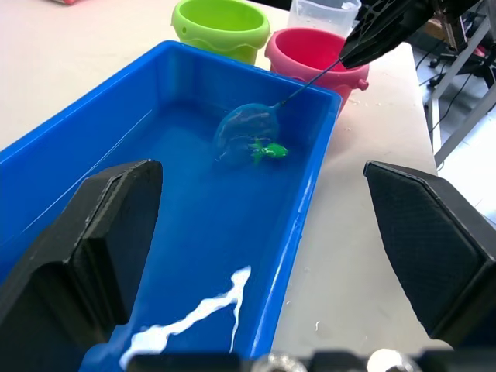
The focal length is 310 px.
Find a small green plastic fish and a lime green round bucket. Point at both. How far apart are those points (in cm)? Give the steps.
Small green plastic fish: at (273, 150), depth ≈ 29.0 cm
Lime green round bucket: at (243, 22), depth ≈ 38.2 cm
Gap across the image ≈ 17.5 cm
Depth gap = 38.2 - 29.0 = 9.2 cm
Total distance = √(gap across the image² + depth gap²) = √(17.5² + 9.2²) = 19.8 cm
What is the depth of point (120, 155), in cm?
26.6
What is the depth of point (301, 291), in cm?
21.0
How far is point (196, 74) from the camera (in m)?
0.312
